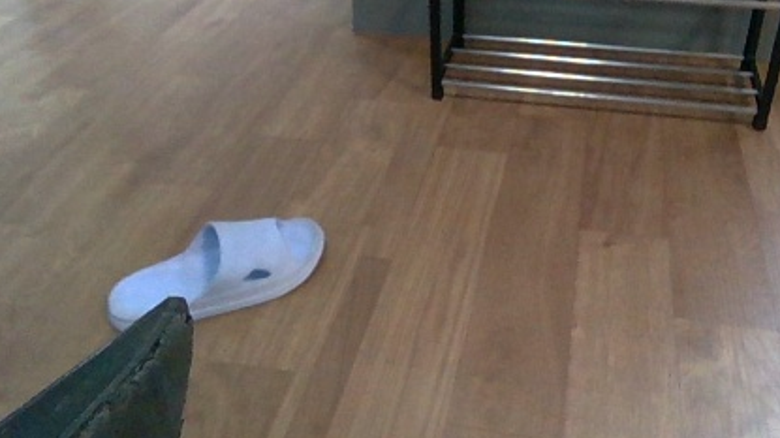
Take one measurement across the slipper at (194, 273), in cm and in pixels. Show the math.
Actual size ≈ 24.1 cm
Opposite edges: (109, 296), (324, 240)
Apparent size = √((324 - 109)² + (296 - 240)²) = 222 px
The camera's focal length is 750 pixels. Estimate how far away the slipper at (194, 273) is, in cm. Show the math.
Depth = focal length × actual size / apparent size = 750 × 24.1 / 222 = 81.4 cm
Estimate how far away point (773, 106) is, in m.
1.18
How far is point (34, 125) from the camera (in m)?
1.14
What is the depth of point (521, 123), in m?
1.14
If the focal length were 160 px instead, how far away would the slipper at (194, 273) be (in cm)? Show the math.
Depth = focal length × actual size / apparent size = 160 × 24.1 / 222 = 17.4 cm
